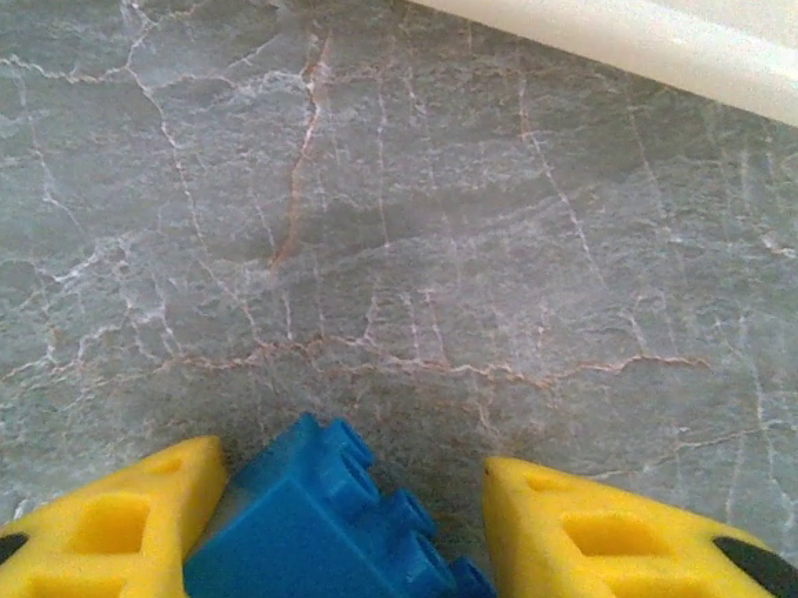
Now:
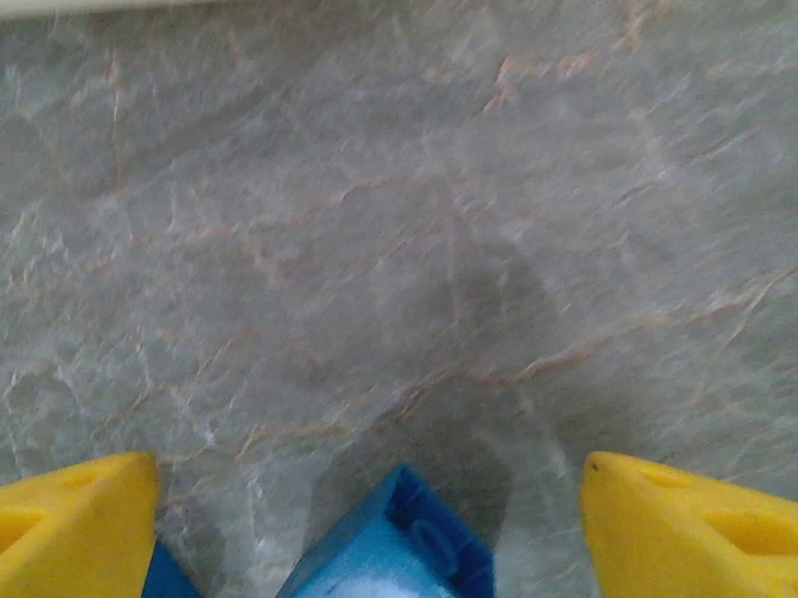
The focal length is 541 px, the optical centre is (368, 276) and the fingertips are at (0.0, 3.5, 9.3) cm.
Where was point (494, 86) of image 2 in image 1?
out of view
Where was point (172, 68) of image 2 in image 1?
[418, 104]
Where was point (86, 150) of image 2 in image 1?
[240, 180]
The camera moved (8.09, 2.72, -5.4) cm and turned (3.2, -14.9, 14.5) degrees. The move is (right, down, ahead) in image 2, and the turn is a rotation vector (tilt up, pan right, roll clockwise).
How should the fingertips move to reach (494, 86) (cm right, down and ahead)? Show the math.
In image 1: out of view, so can't triangulate
Depth ≈ 13.1 cm
Right of the camera = (x - centre x) × depth / focal length = (494 - 368) × 13.1 / 541 = 3.1 cm
Down from the camera = (y - centre y) × depth / focal length = (86 - 276) × 13.1 / 541 = -4.6 cm
Offset = (right, down, depth) - fingertips = (3.1, -4.6, 13.1) - (0.0, 3.5, 9.3) = (3.1, -8.1, 3.8) cm
Between the fingers? no
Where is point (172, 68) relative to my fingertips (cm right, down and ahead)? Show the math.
In image 1: (418, 104)
Lens distortion: small
Corrected for the turn = (418, 104) rotated by (-3.2, 14.9, -14.5) degrees = (519, 104)
Parallax in x = 519 - 172 = 347 px
Pixels from centre = 519 - 368 = 151 px
Depth = (focal length × move right - pixels from centre × move ahead) / parallax = (541 × 8.09 - 151 × (-5.4)) / 347 = (4376.69 - (-815.4)) / 347 = 5192.09 / 347 = 15.0 cm
Right of the camera = (x - centre x) × depth / focal length = (172 - 368) × 15.0 / 541 = -5.4 cm
Down from the camera = (y - centre y) × depth / focal length = (68 - 276) × 15.0 / 541 = -5.8 cm
Offset = (right, down, depth) - fingertips = (-5.4, -5.8, 15.0) - (0.0, 3.5, 9.3) = (-5.4, -9.3, 5.7) cm
Between the fingers? no
